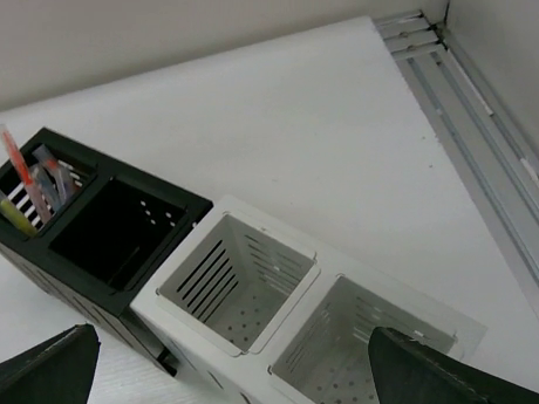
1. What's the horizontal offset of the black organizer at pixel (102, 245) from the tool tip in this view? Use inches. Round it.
Around 4 in left.
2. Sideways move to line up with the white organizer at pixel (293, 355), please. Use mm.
Estimate: 39 mm right.
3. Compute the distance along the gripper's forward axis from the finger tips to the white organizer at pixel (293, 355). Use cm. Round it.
7 cm forward.
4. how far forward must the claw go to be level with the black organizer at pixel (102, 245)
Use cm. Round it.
Approximately 19 cm.
